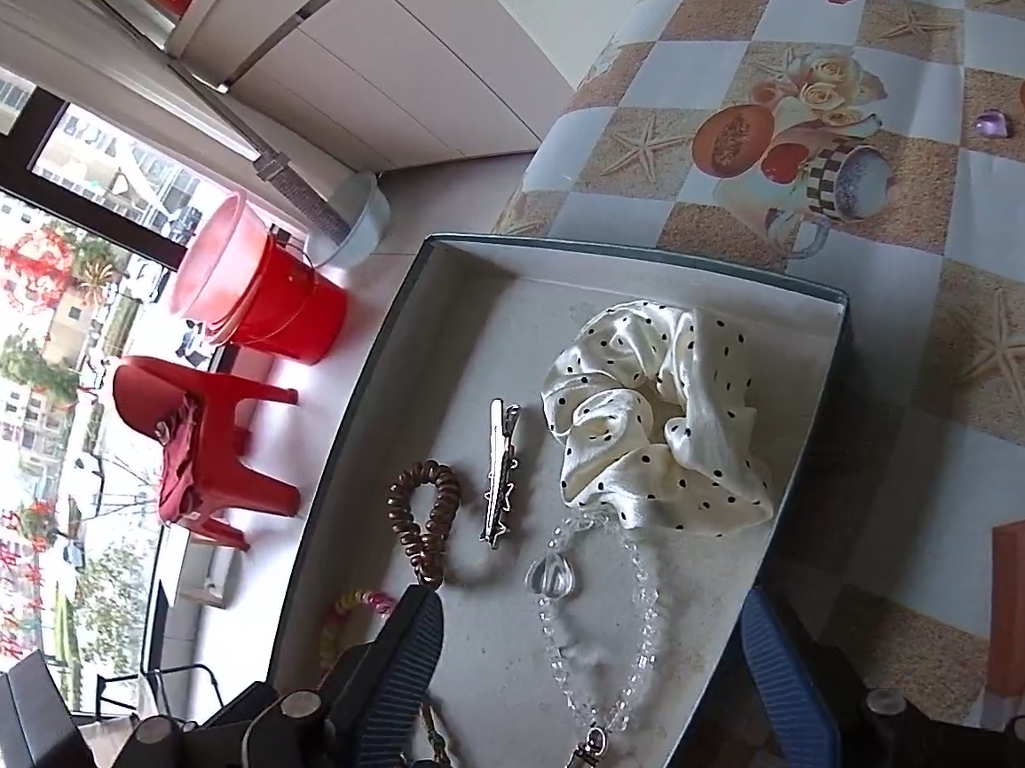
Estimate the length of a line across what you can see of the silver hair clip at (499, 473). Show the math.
Actual size ~ 6.3 cm
Edges: (494, 548), (505, 404)
Size in the image = sqrt((505 - 494)**2 + (548 - 404)**2) = 144 px
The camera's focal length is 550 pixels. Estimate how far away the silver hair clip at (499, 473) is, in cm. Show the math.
Depth = focal length * actual size / size in the image = 550 * 6.3 / 144 = 24.1 cm
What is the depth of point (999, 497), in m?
0.148
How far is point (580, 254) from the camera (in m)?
0.218
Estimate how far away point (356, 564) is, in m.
0.278
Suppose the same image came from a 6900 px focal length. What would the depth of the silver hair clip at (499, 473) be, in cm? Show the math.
Depth = focal length * actual size / size in the image = 6900 * 6.3 / 144 = 301.9 cm
